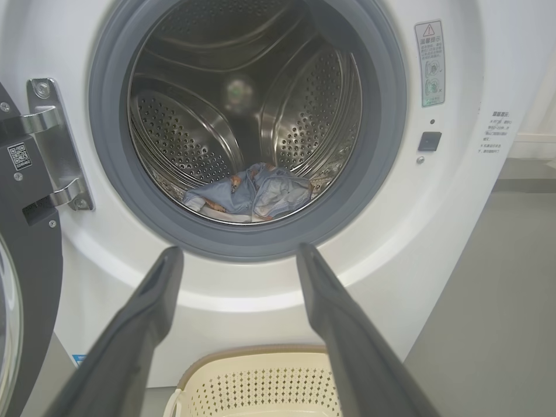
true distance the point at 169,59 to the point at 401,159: 454 mm
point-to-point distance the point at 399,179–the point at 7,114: 391 mm
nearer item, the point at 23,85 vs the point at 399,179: the point at 23,85
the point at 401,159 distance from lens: 343 mm
